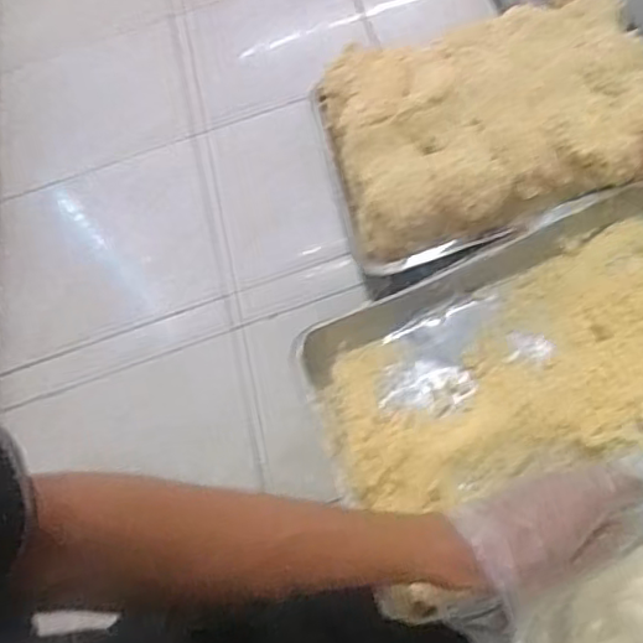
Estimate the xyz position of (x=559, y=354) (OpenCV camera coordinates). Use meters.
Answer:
(0.216, 0.030, 0.629)

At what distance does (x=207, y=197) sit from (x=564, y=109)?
5.835ft

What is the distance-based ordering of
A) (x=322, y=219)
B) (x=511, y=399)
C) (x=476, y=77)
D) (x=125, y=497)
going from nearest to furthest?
(x=125, y=497) → (x=511, y=399) → (x=476, y=77) → (x=322, y=219)

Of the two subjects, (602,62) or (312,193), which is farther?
(312,193)

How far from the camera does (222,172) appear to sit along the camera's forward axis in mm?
2361

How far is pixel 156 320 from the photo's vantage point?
6.572 feet

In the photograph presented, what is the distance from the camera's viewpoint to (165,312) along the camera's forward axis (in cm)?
201.8

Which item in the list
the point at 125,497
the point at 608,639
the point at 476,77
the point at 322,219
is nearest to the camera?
the point at 125,497

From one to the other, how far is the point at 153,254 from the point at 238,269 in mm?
265

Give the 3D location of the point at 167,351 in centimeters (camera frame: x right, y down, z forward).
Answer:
(-38.6, 7.5, 194.7)

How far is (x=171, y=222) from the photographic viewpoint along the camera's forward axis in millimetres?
2282

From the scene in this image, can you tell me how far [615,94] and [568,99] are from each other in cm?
4.5

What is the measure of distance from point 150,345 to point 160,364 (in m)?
0.07

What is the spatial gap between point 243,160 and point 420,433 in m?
1.88

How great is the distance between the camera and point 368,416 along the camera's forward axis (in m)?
0.64

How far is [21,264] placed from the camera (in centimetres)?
224.3

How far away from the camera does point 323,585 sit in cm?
44.0

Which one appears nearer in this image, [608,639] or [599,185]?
[608,639]

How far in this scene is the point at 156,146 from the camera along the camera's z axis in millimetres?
2458

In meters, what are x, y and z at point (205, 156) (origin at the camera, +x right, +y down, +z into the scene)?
(-0.361, -0.527, 2.379)

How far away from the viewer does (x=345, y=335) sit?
663 mm

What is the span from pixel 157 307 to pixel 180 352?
182 millimetres

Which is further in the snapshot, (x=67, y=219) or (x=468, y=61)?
(x=67, y=219)
